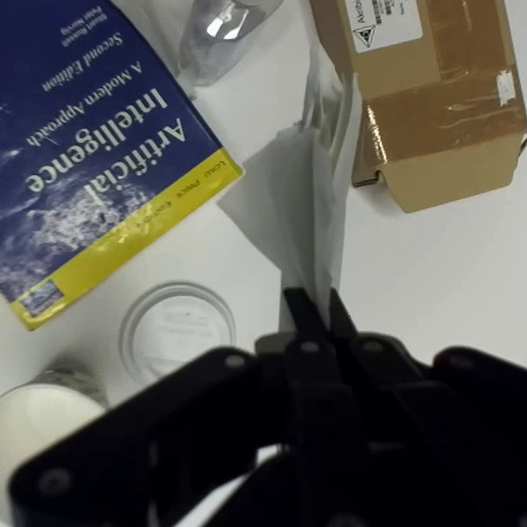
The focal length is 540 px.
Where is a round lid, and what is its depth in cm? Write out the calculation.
Position in the image: (178, 324)
Edges: (121, 351), (223, 302)
Size in the image = √((223 − 121)² + (351 − 302)²) = 113 px
Physical size ≈ 8.7 cm
Depth = focal length × physical size ÷ size in the image = 540 × 8.7 ÷ 113 = 41.6 cm
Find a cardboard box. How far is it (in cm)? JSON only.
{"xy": [426, 48], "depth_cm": 39.3}
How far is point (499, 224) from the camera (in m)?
0.477
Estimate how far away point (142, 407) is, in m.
0.104
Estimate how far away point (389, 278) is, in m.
0.457
